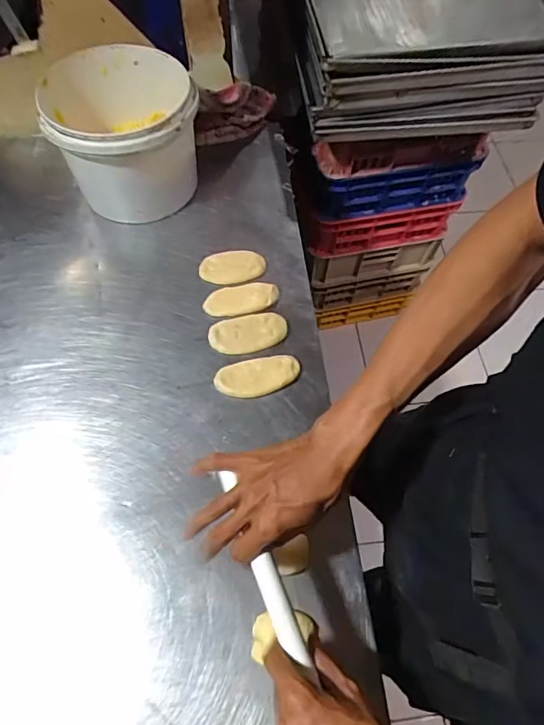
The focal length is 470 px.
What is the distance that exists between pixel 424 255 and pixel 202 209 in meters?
0.835

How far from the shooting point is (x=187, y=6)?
71.1cm

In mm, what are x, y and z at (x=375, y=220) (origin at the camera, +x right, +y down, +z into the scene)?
(266, -363, 1207)

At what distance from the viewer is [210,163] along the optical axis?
835 mm

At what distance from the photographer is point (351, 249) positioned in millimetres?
1287

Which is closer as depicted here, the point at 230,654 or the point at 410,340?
the point at 410,340

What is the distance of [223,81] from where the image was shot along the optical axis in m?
0.823

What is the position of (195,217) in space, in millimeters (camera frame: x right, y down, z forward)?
(-125, -238, 774)

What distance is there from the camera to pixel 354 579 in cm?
54.6

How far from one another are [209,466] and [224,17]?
2.330 feet

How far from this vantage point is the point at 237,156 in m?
0.832

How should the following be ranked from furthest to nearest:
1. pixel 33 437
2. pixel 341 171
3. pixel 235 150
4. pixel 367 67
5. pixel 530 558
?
1. pixel 341 171
2. pixel 235 150
3. pixel 367 67
4. pixel 33 437
5. pixel 530 558

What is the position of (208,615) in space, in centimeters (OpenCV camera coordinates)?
(-7.0, 28.1, 52.3)

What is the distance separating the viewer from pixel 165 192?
2.506 feet

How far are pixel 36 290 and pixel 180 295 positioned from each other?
0.718 ft

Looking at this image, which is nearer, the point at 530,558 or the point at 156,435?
the point at 530,558

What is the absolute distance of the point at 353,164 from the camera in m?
1.055

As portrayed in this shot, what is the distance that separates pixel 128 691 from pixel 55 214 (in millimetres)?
685

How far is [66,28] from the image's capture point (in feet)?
2.417

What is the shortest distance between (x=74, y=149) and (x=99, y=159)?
0.033 metres

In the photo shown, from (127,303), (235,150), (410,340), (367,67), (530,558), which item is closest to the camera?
(530,558)

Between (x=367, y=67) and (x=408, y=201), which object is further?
(x=408, y=201)

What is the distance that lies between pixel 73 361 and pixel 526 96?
942 millimetres
